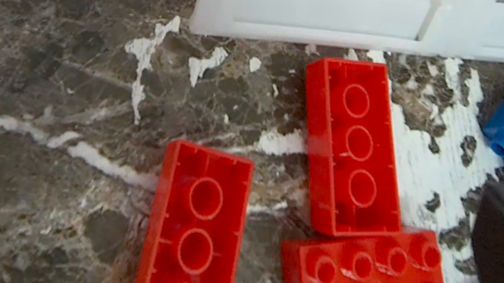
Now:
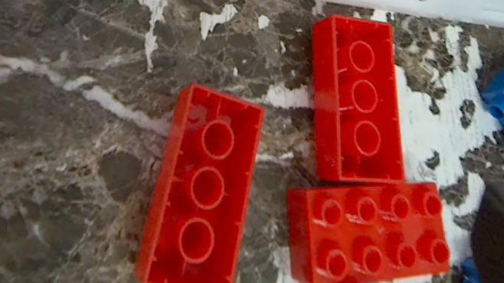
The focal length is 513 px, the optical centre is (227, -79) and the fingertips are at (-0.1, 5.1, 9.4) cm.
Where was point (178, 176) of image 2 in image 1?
[165, 238]
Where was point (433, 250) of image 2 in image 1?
out of view
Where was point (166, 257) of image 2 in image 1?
out of view
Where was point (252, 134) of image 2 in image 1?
[241, 191]
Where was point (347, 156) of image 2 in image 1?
[341, 207]
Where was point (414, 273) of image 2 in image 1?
out of view
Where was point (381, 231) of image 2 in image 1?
out of view
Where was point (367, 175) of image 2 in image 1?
[362, 227]
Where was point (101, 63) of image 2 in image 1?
[87, 117]
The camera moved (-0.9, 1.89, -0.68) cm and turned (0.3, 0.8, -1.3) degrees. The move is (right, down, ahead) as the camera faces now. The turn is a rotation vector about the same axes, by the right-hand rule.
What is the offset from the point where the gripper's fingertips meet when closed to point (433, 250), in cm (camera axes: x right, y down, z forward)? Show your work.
Same point in image 1: out of view, so can't triangulate
Depth ~ 21.1 cm
Right of the camera ~ 8.5 cm
Down from the camera ~ 12.7 cm
From the fingertips = (right, down, depth) - fingertips = (8.5, 12.7, 21.1) - (-0.1, 5.1, 9.4) = (8.6, 7.6, 11.7) cm
Between the fingers? no
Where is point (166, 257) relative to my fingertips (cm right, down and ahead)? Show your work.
Same point in image 1: out of view, so can't triangulate
Depth ~ 18.2 cm
Right of the camera ~ -2.2 cm
Down from the camera ~ 11.2 cm
From the fingertips = (right, down, depth) - fingertips = (-2.2, 11.2, 18.2) - (-0.1, 5.1, 9.4) = (-2.1, 6.1, 8.8) cm
Between the fingers? no
